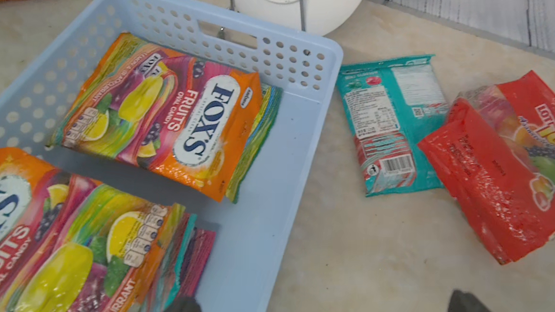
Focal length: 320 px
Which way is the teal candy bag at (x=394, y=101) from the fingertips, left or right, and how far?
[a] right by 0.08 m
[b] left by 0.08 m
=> a
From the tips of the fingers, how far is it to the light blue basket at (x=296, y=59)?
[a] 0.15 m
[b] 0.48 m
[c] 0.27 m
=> c
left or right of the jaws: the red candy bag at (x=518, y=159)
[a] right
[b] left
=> a
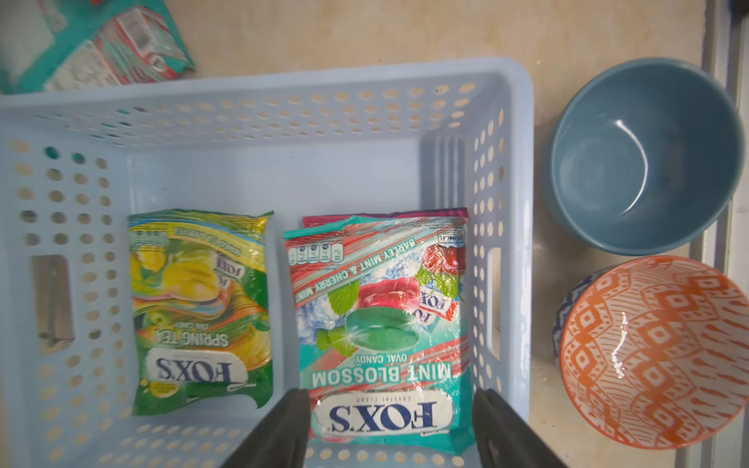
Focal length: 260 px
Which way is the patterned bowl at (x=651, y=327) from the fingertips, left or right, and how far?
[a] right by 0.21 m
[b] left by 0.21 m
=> a
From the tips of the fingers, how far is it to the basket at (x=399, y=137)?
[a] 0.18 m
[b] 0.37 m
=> a
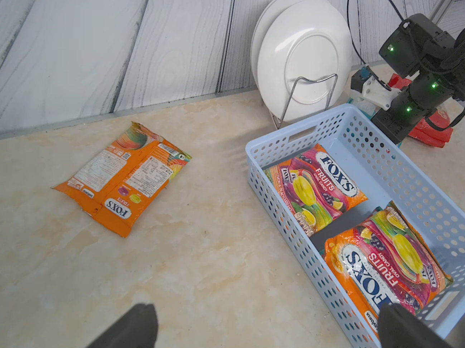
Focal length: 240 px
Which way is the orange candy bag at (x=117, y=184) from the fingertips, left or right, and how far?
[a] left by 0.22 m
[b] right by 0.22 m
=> a
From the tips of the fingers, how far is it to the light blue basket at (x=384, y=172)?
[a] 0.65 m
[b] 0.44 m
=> b
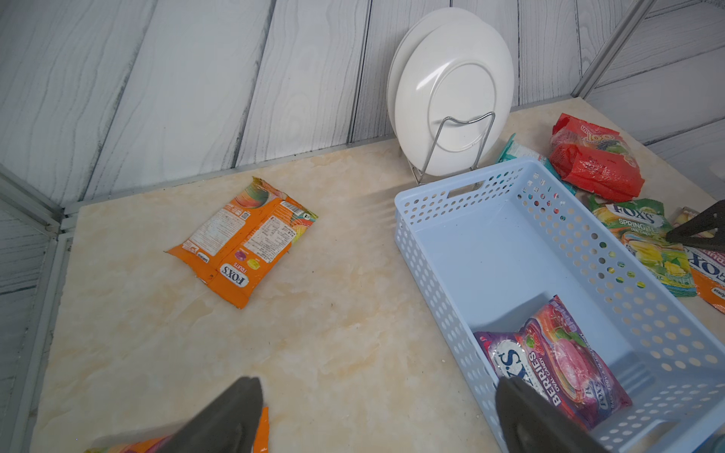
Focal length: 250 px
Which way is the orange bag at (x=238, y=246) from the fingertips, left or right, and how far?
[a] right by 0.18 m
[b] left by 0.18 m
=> b
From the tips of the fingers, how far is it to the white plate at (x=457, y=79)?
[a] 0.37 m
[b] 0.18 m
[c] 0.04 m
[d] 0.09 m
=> a
